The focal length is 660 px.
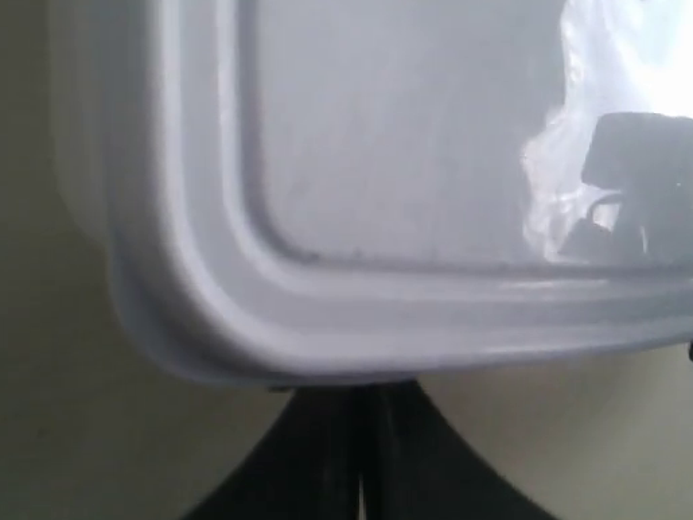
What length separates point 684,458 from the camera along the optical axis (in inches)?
10.91

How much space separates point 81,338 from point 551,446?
15.8 cm

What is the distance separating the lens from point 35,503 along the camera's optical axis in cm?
13.1

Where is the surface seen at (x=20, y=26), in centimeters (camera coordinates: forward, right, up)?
(11.5, -5.7, 4.1)

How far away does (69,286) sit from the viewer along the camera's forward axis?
127 mm

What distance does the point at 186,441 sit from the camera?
5.79 inches

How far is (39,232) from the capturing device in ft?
0.40

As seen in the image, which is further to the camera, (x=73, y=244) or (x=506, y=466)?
(x=506, y=466)

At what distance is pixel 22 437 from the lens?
0.13m

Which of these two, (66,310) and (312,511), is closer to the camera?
(312,511)

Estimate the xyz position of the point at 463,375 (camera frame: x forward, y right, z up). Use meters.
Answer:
(0.194, 0.034, -0.033)

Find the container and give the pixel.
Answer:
(462, 123)

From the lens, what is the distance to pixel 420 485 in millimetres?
74

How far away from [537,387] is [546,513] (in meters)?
0.15

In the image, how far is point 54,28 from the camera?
0.12 metres

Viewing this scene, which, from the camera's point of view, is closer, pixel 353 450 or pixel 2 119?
pixel 353 450

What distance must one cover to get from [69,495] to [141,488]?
0.047ft
